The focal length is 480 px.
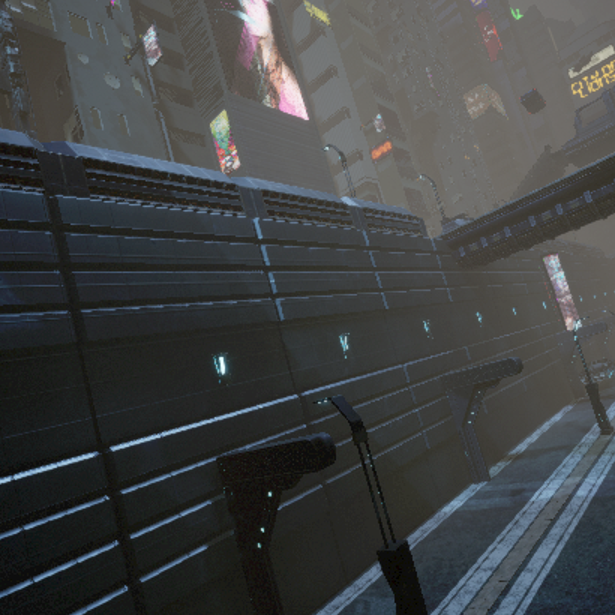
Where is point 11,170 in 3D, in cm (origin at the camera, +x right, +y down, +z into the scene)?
(-668, -313, 1197)

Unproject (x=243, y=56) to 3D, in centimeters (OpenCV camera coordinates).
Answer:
(-919, -3832, 7592)

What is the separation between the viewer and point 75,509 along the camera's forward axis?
1019 centimetres

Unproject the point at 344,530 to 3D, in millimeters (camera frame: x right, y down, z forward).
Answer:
(1226, 7017, 14908)

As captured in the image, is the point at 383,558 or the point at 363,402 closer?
the point at 383,558

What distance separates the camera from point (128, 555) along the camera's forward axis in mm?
10630

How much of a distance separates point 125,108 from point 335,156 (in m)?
37.7

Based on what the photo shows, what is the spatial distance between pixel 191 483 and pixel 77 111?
24.8 meters

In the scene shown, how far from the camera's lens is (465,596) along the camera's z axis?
1134cm

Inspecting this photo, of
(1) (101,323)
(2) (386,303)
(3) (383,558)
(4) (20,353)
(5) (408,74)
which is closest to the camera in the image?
(3) (383,558)

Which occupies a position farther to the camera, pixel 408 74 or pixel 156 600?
pixel 408 74

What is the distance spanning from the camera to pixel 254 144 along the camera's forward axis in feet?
114

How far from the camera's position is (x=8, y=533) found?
9384mm

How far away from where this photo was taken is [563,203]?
869 inches

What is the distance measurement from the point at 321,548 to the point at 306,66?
65.8 m

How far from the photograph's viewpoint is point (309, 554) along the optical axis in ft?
45.2

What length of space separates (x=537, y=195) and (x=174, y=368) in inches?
763

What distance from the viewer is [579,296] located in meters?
43.6

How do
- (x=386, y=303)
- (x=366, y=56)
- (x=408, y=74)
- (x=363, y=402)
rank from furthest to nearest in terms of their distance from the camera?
1. (x=408, y=74)
2. (x=366, y=56)
3. (x=386, y=303)
4. (x=363, y=402)

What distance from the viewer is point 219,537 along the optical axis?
12.0 metres

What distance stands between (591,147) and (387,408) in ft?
126

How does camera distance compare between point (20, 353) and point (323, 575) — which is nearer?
point (20, 353)

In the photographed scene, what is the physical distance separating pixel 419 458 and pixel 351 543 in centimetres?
502
